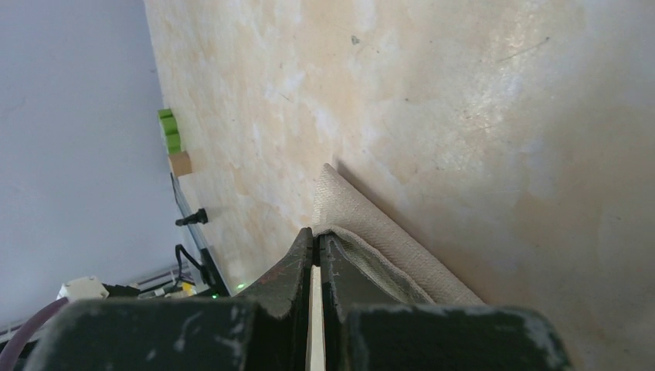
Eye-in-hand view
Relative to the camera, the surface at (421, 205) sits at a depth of 117 mm.
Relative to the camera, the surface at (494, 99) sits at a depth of 85 mm.
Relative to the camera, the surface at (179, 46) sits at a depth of 350 mm.
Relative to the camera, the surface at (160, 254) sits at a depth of 782 mm.
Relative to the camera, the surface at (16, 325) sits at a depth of 677 mm.
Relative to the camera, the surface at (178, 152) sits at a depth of 483 mm.
